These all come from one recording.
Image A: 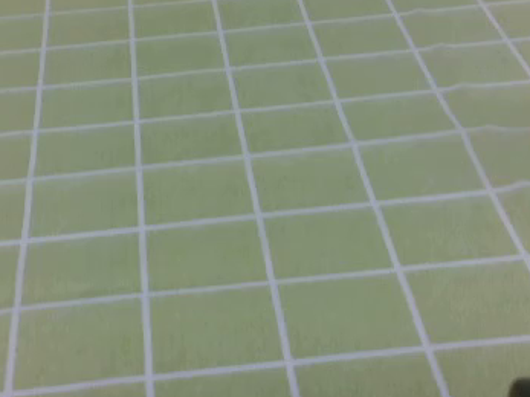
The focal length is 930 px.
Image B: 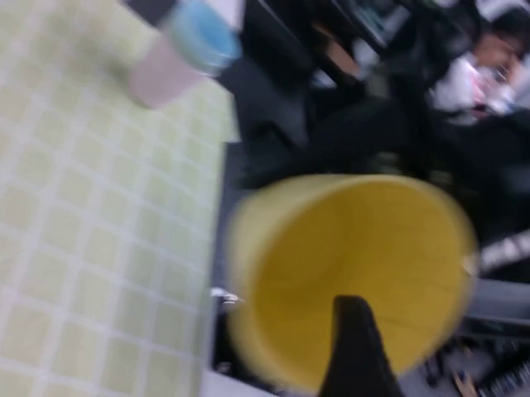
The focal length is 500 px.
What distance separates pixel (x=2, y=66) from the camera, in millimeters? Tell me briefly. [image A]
About 448 mm.
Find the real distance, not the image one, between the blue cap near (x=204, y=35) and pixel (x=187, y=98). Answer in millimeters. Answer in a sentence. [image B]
I'd say 171 mm.
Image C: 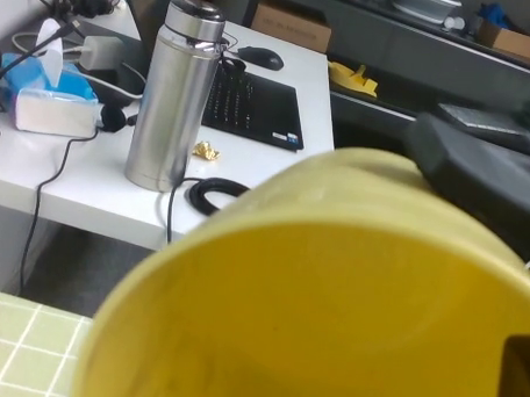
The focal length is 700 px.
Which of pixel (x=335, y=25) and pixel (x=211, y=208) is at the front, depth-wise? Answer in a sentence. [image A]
That's pixel (x=211, y=208).
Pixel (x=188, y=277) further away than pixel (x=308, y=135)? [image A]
No
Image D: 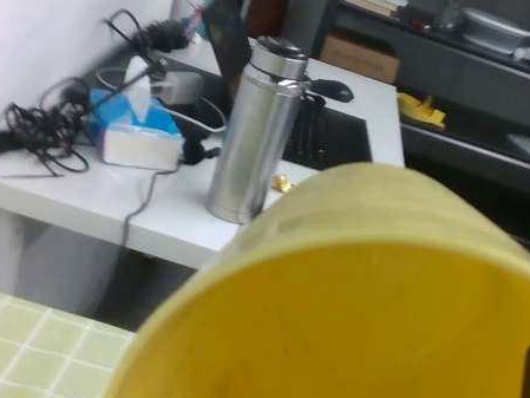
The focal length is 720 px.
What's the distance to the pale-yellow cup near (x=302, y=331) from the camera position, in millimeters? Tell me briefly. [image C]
163 mm, roughly.
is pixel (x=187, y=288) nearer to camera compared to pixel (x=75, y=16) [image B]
Yes
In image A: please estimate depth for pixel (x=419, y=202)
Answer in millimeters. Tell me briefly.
Roughly 366 mm from the viewpoint.
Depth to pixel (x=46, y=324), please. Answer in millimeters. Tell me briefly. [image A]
319 mm from the camera.
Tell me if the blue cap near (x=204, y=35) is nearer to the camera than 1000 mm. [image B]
Yes
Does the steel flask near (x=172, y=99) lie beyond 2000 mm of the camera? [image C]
No
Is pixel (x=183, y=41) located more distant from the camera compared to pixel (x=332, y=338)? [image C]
Yes
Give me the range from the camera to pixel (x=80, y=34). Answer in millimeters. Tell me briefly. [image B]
Roughly 549 mm from the viewpoint.
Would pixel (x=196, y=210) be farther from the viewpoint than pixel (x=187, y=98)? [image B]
No
